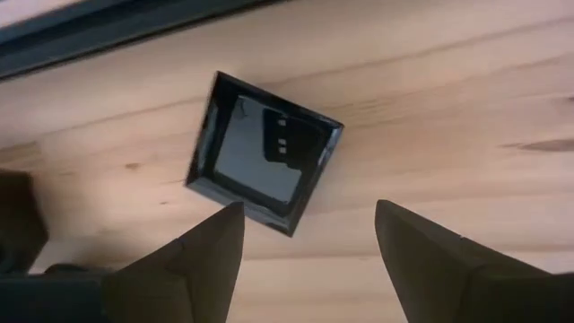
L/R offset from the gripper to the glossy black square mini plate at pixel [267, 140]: 19 mm to the left.
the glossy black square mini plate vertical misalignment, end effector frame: 16 mm up.
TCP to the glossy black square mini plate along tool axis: 44 mm.
